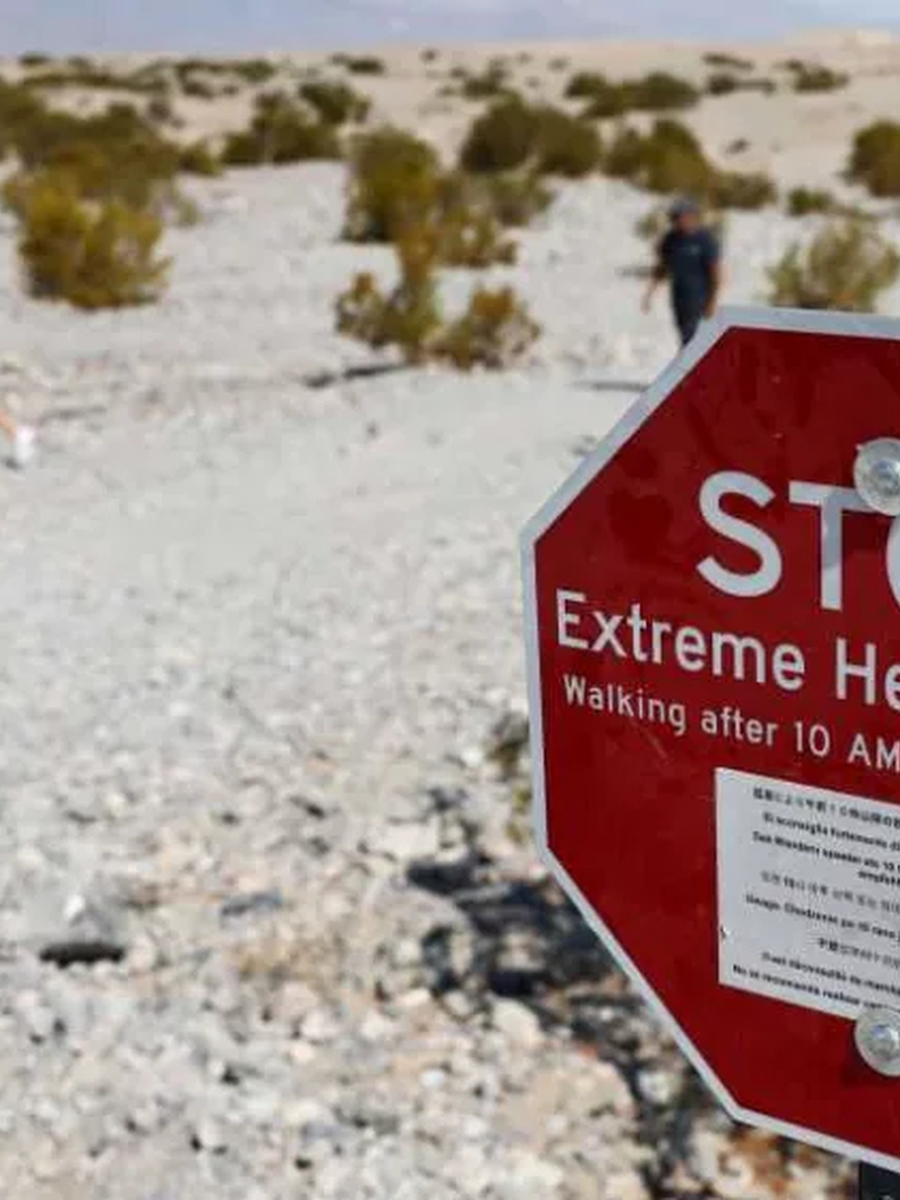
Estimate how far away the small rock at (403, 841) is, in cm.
510.5
